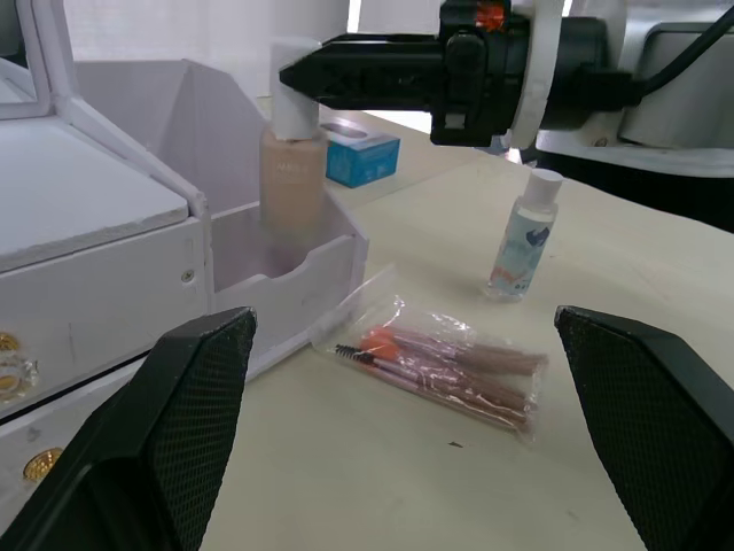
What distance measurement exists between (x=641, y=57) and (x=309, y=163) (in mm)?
157

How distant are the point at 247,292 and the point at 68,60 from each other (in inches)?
5.64

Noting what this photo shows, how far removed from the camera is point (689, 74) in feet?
0.572

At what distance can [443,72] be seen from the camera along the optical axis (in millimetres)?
188

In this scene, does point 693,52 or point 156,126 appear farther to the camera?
point 156,126

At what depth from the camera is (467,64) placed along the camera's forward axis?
182 millimetres

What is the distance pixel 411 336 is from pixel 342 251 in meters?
0.082

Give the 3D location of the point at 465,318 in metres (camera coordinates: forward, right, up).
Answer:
(0.337, 0.075, -0.031)

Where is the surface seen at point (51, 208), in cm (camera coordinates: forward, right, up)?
(16.5, -11.6, 2.5)

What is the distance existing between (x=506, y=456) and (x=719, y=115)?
18.4 cm

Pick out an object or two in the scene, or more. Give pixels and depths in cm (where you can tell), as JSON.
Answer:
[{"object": "clear bottle", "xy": [524, 238]}, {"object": "beige bottle", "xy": [289, 161], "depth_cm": 23.2}]

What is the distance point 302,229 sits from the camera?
26.2cm

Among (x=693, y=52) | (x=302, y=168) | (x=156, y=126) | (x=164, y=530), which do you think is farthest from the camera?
(x=156, y=126)

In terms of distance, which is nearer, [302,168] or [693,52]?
[693,52]

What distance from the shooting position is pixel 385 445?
23.8cm

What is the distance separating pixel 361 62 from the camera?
0.193 meters

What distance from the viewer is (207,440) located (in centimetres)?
7.3

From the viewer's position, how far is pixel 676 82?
177 millimetres
